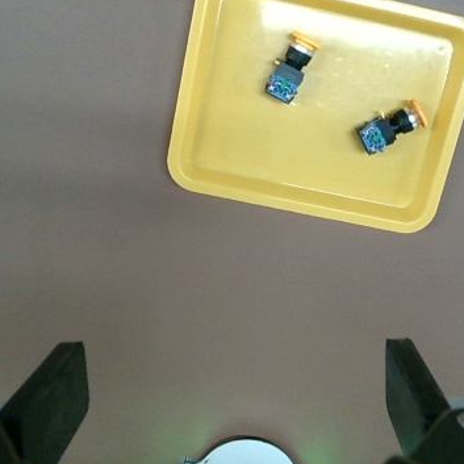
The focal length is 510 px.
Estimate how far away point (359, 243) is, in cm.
66.1
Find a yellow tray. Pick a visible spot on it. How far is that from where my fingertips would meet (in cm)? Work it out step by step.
Where the fingertips would meet: pixel (236, 348), depth ≈ 16.4 cm
Yellow tray: pixel (247, 147), depth ≈ 63.4 cm
Forward = object depth − fingertip depth = 63.4 − 16.4 = 47.0 cm
Right of the fingertips ≈ -1.7 cm
Down from the fingertips ≈ -7.9 cm
Distance = √(forward² + right² + down²) = √(47.0² + (-1.7)² + (-7.9)²) = 47.7 cm
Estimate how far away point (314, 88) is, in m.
0.619
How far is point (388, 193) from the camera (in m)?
0.649
